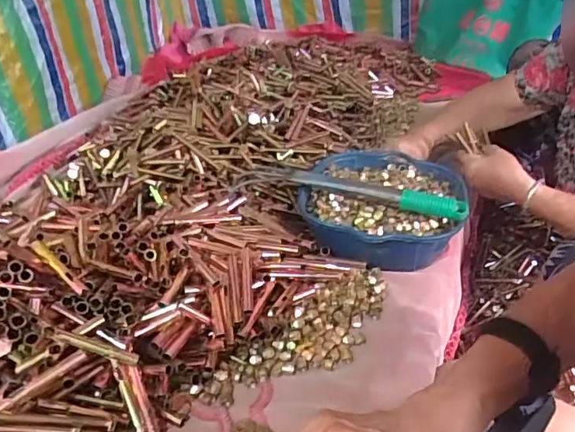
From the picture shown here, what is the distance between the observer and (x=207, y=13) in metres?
1.56

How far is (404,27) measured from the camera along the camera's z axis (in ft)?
5.17

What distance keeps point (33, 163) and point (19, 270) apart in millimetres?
570

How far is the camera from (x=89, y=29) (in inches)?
52.08

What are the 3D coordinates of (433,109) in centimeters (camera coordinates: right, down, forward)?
(34.0, -24.6, 116.6)

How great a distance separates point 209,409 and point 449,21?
3.819 ft

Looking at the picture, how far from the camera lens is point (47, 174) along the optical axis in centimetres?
99.3

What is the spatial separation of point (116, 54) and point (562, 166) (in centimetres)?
113.2

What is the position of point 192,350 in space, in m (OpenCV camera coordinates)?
(-0.099, 0.143, 0.540)

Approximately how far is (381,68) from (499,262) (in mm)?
579

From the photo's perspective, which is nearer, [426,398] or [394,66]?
[426,398]

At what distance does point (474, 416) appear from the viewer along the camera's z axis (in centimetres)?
32.7

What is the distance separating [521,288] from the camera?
3.556 feet

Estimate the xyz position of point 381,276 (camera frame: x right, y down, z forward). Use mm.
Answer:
(125, 79, 652)

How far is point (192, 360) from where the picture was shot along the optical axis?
0.54 meters

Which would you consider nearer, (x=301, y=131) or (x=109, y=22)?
(x=301, y=131)

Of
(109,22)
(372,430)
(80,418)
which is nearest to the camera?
(372,430)

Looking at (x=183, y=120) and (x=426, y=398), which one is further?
(x=183, y=120)

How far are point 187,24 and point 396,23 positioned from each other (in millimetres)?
633

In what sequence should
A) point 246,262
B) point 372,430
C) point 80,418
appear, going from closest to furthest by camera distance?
point 372,430
point 80,418
point 246,262

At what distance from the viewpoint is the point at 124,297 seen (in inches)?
21.28

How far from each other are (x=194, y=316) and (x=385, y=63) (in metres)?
1.03

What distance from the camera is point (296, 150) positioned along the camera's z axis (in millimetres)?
898
